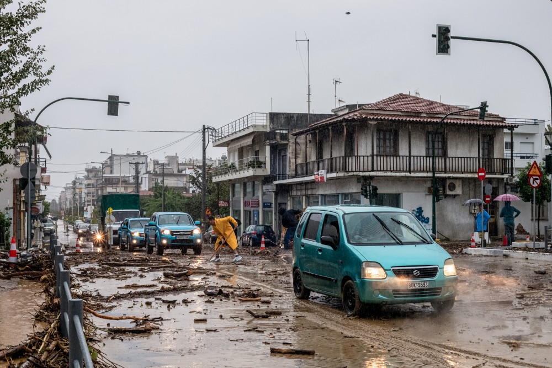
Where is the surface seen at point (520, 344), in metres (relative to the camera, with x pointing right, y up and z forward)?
(2.82, -1.85, 7.75)

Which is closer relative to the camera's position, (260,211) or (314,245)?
(314,245)

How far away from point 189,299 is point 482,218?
1808 centimetres

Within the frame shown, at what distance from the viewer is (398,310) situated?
35.2 ft

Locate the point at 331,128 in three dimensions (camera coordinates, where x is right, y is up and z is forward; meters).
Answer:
(3.48, 3.49, 42.12)

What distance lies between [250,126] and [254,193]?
20.6 feet

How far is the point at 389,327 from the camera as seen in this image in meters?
9.12

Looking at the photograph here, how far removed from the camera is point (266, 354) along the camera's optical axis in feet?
24.7

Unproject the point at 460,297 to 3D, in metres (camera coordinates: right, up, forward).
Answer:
(3.31, -2.04, 12.07)

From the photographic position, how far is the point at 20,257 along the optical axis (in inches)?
718

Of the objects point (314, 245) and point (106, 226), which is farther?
point (106, 226)

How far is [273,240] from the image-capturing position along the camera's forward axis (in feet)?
139

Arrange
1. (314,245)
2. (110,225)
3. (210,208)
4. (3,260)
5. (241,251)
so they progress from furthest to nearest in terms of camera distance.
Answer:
(210,208) → (110,225) → (241,251) → (3,260) → (314,245)

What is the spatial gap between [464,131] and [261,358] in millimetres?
37484

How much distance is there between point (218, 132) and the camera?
57438mm

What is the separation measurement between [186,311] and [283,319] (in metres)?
1.83

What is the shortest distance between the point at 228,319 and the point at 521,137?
6755 centimetres

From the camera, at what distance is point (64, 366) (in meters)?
6.00

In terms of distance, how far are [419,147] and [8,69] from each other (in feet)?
99.4

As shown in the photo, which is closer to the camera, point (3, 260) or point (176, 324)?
point (176, 324)

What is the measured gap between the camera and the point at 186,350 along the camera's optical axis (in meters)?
7.80

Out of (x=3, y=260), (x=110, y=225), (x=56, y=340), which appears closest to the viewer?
(x=56, y=340)

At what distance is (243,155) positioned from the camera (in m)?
59.6
